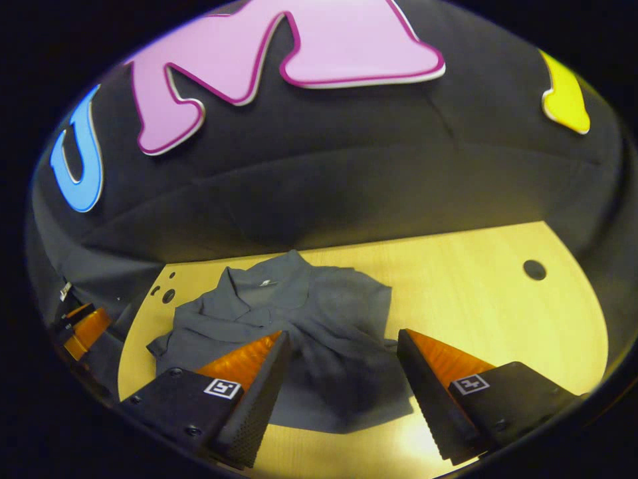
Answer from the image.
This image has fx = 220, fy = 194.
> What's the length of the vector from the pale yellow wooden desk at pixel x=496, y=293 to the garment at pixel x=304, y=332? Round it.
~31 cm
> What's the length of the vector from the spot at pixel x=466, y=199 to the spot at pixel x=163, y=189? Round it.
~47 cm
> What's the length of the vector from the spot at pixel x=464, y=271 to the spot at pixel x=298, y=253? Round it.
~31 cm
